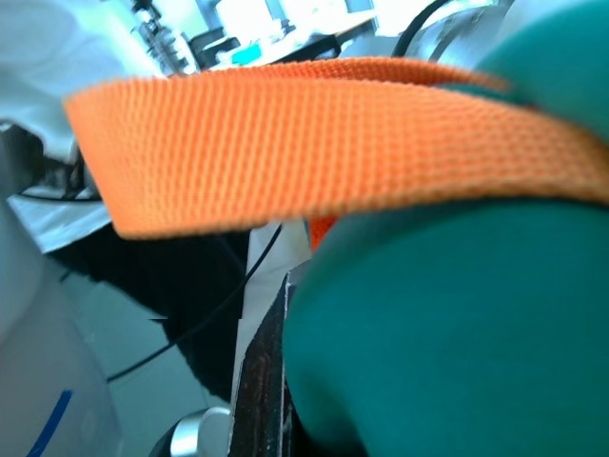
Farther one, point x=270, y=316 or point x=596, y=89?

point x=270, y=316

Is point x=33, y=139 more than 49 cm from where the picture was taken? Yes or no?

no

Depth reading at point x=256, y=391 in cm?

6.4

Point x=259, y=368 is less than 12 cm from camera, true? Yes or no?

yes

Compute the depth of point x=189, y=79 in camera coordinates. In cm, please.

4.8

